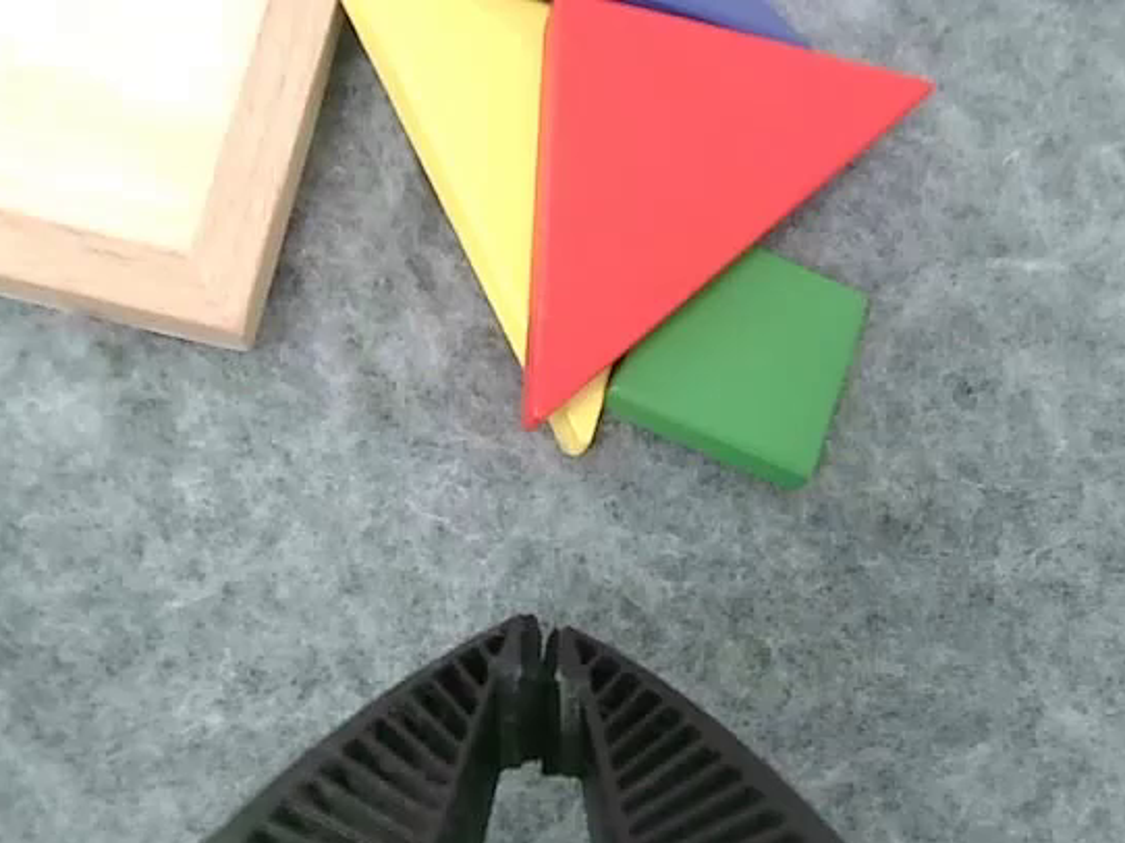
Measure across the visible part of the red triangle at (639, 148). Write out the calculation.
Real size ≈ 4.4 cm
Edges: (547, 39), (731, 258)
Size in the image = √((731 - 547)² + (258 - 39)²) = 286 px
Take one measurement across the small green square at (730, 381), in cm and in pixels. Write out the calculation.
Real size ≈ 3.5 cm
Edges: (701, 452), (781, 260)
Size in the image = √((781 - 701)² + (452 - 260)²) = 208 px
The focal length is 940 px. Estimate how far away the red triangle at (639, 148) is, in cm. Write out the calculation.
Depth = focal length · real size / size in the image = 940 · 4.4 / 286 = 14.5 cm
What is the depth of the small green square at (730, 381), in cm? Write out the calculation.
Depth = focal length · real size / size in the image = 940 · 3.5 / 208 = 15.8 cm
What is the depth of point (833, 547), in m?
0.161
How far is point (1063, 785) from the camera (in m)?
0.160
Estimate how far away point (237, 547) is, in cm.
14.3
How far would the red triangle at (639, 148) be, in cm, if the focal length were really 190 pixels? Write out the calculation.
Depth = focal length · real size / size in the image = 190 · 4.4 / 286 = 2.9 cm
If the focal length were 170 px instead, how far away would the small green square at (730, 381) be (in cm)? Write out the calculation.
Depth = focal length · real size / size in the image = 170 · 3.5 / 208 = 2.9 cm
